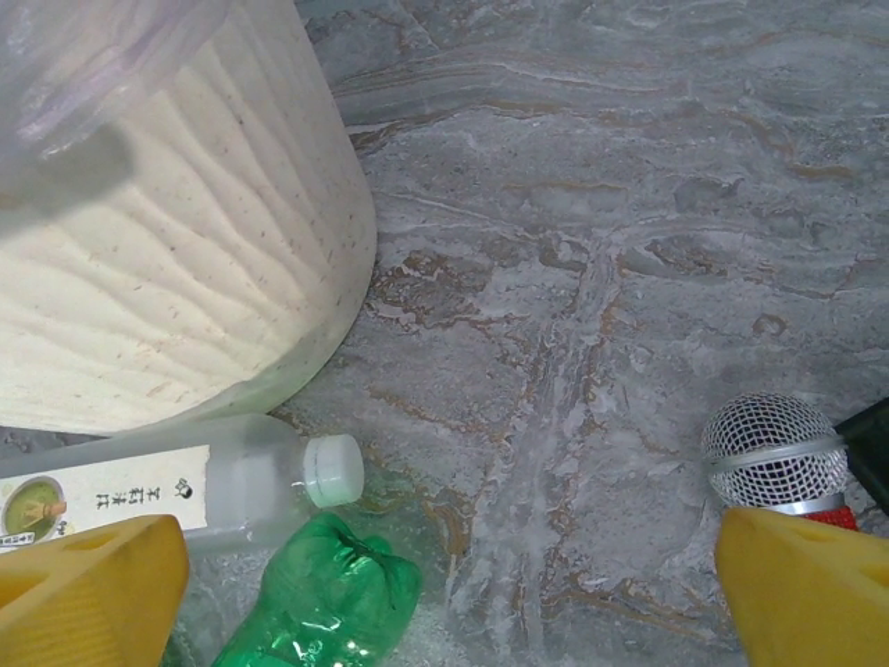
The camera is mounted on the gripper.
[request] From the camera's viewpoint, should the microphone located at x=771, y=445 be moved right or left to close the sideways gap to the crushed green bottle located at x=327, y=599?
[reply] Left
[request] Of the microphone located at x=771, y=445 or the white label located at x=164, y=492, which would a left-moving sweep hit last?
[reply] The white label
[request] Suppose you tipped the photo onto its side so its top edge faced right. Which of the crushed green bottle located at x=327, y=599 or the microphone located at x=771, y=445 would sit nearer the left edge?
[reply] The crushed green bottle
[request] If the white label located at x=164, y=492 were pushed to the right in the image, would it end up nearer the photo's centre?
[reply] Yes
